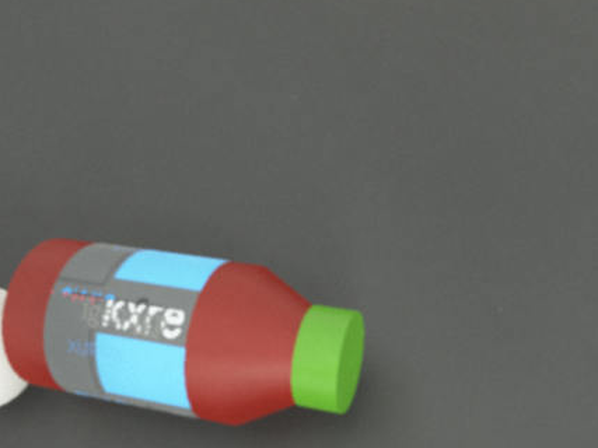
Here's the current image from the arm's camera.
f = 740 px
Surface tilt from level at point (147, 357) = 37°
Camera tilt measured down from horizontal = 58°
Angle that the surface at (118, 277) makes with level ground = 16°
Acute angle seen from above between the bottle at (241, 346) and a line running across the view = 14°
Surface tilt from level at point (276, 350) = 34°
